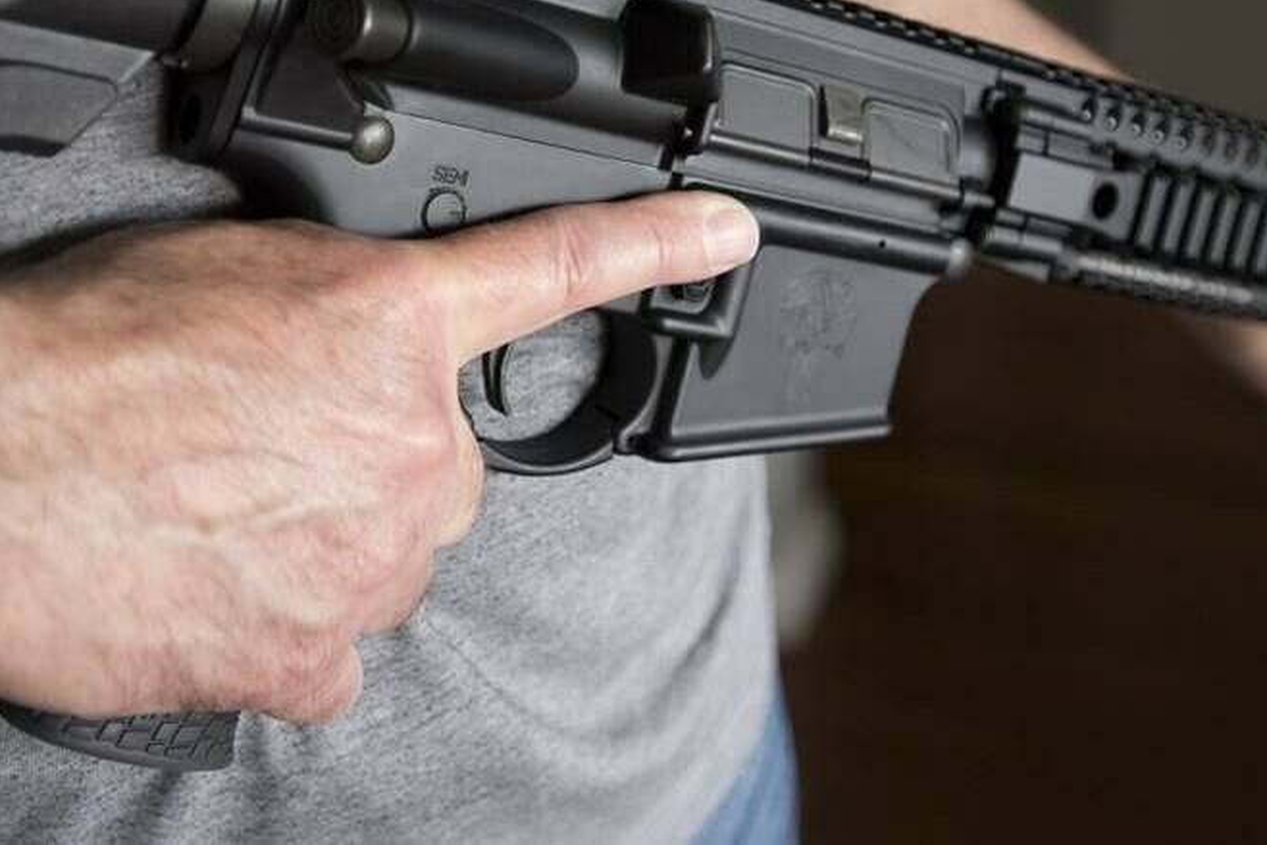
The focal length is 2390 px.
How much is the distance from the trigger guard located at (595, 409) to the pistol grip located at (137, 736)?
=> The real-world distance between the trigger guard located at (595, 409) and the pistol grip located at (137, 736) is approximately 14.9cm.
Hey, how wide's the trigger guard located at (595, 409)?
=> A gripper closing on the trigger guard located at (595, 409) needs an opening of about 1.5cm.
